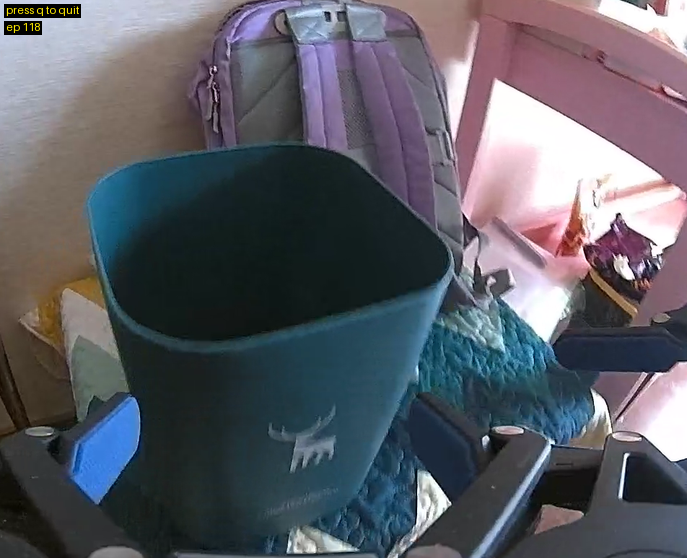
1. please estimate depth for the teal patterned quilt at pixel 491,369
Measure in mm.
~674 mm
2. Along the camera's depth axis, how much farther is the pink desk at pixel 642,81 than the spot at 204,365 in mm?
~338 mm
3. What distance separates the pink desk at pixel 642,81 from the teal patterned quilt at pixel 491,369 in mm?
~434 mm
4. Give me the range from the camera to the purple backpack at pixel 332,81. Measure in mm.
~603 mm
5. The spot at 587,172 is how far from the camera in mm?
~1055 mm
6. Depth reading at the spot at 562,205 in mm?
~1256 mm
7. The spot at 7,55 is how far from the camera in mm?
~483 mm
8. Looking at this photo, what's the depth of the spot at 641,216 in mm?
~1404 mm
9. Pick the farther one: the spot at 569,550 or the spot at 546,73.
The spot at 546,73
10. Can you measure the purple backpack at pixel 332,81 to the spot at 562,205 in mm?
~860 mm
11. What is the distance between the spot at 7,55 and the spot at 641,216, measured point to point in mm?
~1557 mm
